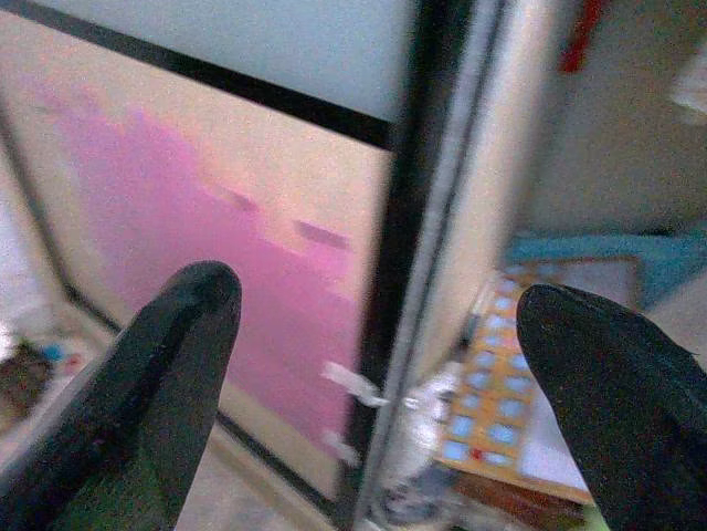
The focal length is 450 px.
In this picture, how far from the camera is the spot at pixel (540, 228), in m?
0.828
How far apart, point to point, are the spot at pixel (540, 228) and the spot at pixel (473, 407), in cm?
37.8
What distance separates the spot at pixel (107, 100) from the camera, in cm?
47.4
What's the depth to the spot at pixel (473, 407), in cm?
62.4
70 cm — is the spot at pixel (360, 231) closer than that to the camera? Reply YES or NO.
YES
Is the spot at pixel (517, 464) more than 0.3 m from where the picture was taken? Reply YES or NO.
YES
